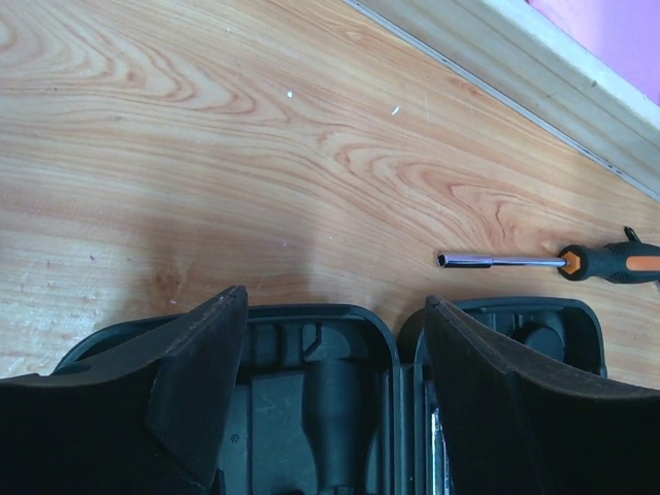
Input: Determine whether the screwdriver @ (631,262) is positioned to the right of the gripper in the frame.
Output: Yep
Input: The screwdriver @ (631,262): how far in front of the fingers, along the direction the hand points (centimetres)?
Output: 9.2 centimeters
